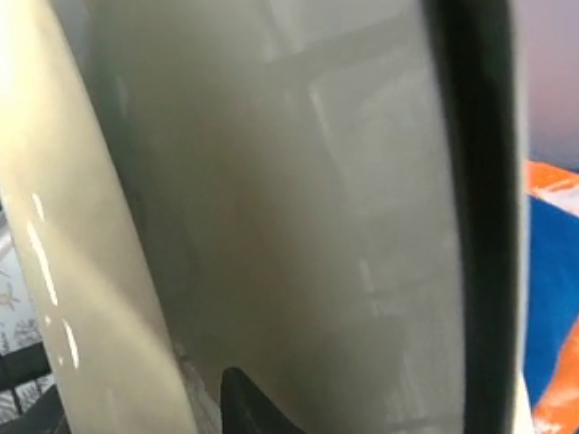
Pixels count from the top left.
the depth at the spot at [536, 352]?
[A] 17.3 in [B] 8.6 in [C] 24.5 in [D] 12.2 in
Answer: A
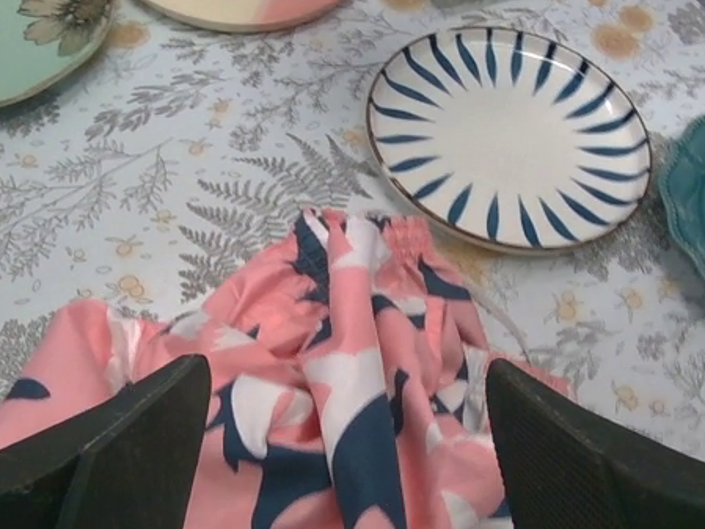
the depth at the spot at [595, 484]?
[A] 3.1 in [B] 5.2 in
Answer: A
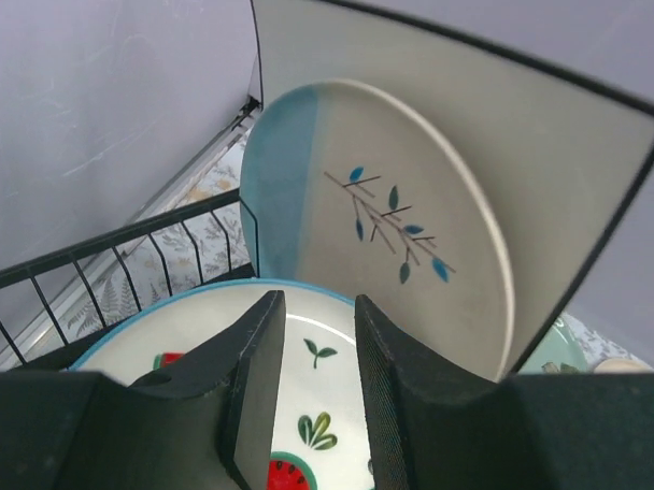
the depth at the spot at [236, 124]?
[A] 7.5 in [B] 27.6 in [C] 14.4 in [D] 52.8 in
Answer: B
